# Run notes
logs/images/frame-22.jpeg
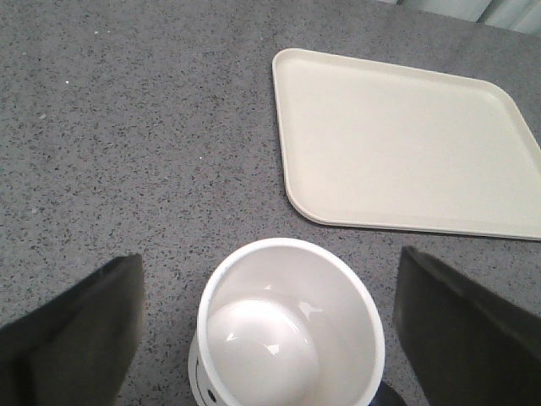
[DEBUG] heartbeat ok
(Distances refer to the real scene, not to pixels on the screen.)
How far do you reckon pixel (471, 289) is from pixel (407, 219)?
29.8cm
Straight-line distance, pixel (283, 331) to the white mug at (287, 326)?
0.4cm
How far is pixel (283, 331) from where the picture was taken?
28.4cm
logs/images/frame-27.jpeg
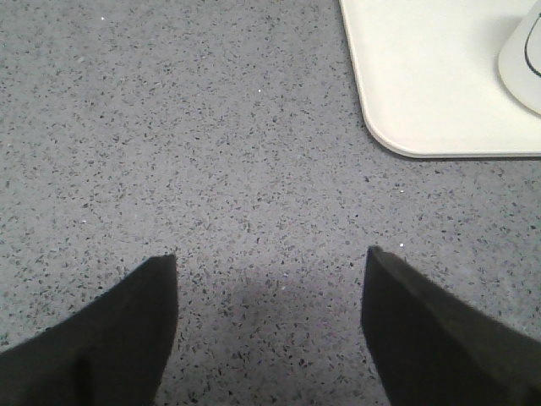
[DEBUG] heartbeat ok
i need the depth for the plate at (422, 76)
31.8cm
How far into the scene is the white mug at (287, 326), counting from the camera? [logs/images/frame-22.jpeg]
28.6cm
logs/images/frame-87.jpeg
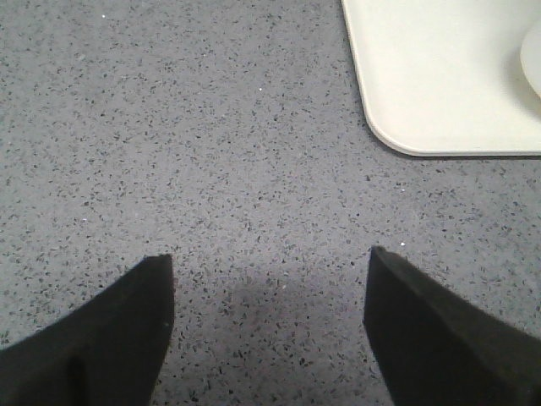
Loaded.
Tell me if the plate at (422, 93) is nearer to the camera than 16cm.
No
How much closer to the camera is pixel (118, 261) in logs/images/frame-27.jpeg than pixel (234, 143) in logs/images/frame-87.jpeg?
4.3cm
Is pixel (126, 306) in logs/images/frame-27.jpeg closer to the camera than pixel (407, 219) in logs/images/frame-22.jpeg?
Yes
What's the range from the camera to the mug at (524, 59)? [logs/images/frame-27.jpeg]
29.8cm
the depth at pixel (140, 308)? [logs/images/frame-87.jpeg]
9.3cm
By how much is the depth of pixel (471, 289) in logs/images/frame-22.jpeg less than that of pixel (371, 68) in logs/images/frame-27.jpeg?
23.4cm
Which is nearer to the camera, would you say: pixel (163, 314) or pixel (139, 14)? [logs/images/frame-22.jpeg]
Pixel (163, 314)
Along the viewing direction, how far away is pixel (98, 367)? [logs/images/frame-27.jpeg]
7.4cm
